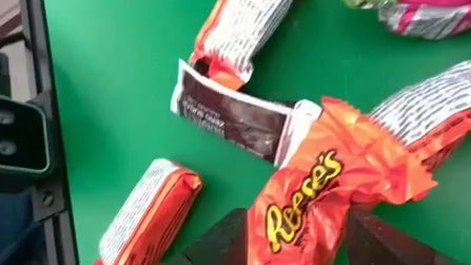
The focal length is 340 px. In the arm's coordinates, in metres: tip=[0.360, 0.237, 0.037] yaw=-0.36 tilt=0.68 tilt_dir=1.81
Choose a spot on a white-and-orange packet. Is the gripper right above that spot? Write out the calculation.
White-and-orange packet: at (470, 87)
Spot straight below the gripper: (312, 225)
Gap right in the picture ≈ 0.053 m
Gap up in the picture ≈ 0.041 m
Picture right, in the arm's axes = (cos(yaw), sin(yaw)) = (cos(-0.36), sin(-0.36)) = (0.936, -0.352)
Picture up, in the arm's axes = (-sin(yaw), cos(yaw)) = (0.352, 0.936)
Move = gap right × picture right + gap up × picture up = 0.053 × (0.936, -0.352) + 0.041 × (0.352, 0.936) = (0.064, 0.020) m
New position = tip + move = (0.360, 0.237) + (0.064, 0.020) = (0.424, 0.257) m
Length of the move = √(0.064² + 0.020²) = 0.067 m
Lined up (within 0.02 m)? 0.067 ≥ 0.02, so no
